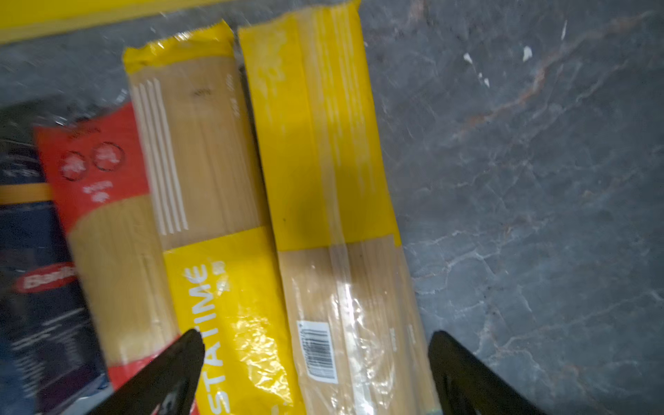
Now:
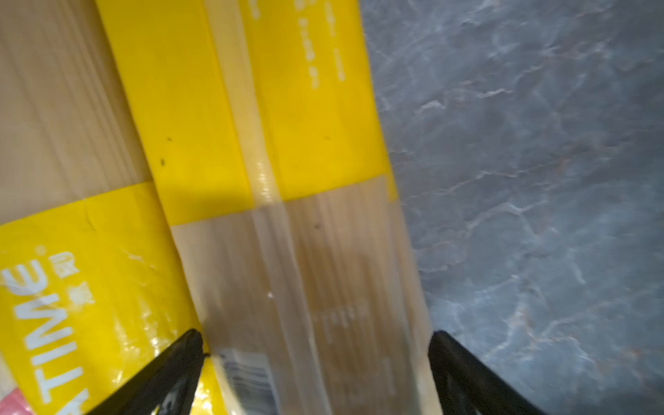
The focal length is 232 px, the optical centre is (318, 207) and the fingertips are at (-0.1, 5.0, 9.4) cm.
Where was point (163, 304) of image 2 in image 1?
[264, 296]
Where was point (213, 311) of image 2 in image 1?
[297, 298]
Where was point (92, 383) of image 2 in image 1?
[222, 339]
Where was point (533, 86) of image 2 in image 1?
[485, 182]
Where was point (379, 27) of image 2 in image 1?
[392, 146]
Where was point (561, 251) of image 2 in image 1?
[513, 287]
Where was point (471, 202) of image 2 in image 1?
[450, 250]
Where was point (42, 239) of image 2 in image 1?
[210, 253]
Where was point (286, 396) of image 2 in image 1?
[336, 349]
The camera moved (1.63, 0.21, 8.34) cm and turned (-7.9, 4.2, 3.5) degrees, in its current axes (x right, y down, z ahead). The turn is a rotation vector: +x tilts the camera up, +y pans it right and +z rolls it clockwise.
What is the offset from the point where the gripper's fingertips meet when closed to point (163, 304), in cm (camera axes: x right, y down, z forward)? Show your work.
In image 1: (264, 296)
Lens distortion: small
Corrected for the turn = (264, 296) rotated by (7.9, -4.2, -3.5) degrees = (253, 266)
Shift in x = 253 - 163 = 90 px
Pixels from centre = 253 - 318 = -65 px
Depth = (focal length · move right - pixels from centre · move ahead) / shift = (232 · 1.63 - (-65) · 8.34) / 90 = (378.16 - (-542.1)) / 90 = 920.26 / 90 = 10.2 cm
Right of the camera ≈ -6.8 cm
Down from the camera ≈ 4.0 cm
From the fingertips = (right, down, depth) - fingertips = (-6.8, 4.0, 10.2) - (-0.1, 5.0, 9.4) = (-6.7, -1.0, 0.8) cm
Would closing now pinch that exact spot? no
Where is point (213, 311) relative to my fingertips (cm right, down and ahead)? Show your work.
In image 1: (297, 298)
Lens distortion: small
Corrected for the turn = (297, 298) rotated by (7.9, -4.2, -3.5) degrees = (285, 265)
Shift in x = 285 - 213 = 72 px
Pixels from centre = 285 - 318 = -33 px
Depth = (focal length · move right - pixels from centre · move ahead) / shift = (232 · 1.63 - (-33) · 8.34) / 72 = (378.16 - (-275.22)) / 72 = 653.38 / 72 = 9.1 cm
Right of the camera ≈ -4.1 cm
Down from the camera ≈ 3.8 cm
From the fingertips = (right, down, depth) - fingertips = (-4.1, 3.8, 9.1) - (-0.1, 5.0, 9.4) = (-4.0, -1.2, -0.3) cm
Would closing now pinch that exact spot? maybe
